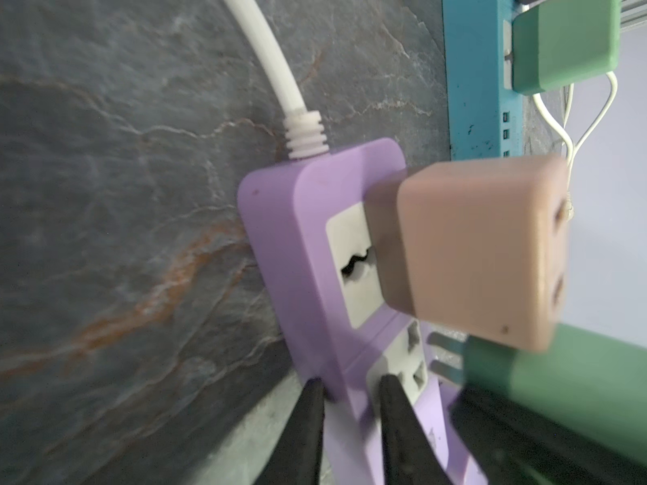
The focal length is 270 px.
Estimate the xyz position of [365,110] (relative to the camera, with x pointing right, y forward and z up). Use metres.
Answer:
(0.020, 0.122, 0.056)

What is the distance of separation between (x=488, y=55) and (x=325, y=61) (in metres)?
0.108

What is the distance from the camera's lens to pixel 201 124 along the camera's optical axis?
0.080 m

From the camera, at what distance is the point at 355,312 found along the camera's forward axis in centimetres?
8.2

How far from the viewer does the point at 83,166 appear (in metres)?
0.066

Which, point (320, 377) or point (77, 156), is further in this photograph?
point (320, 377)

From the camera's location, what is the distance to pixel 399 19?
13.2 cm

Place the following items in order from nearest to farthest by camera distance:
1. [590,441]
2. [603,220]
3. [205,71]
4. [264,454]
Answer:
1. [590,441]
2. [205,71]
3. [264,454]
4. [603,220]

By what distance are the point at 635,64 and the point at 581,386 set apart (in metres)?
0.711

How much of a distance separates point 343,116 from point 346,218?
5.7cm

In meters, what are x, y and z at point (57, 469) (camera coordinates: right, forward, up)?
(-0.060, 0.068, -0.048)

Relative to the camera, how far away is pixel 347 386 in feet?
0.271

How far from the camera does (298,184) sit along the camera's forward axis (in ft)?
0.218

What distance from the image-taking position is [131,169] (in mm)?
71

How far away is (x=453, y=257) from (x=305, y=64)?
0.083 meters

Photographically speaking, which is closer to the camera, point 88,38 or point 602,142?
point 88,38

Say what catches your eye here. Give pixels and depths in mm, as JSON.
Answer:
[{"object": "purple power strip", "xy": [288, 235], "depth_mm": 73}]

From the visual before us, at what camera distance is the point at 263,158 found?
0.304 ft
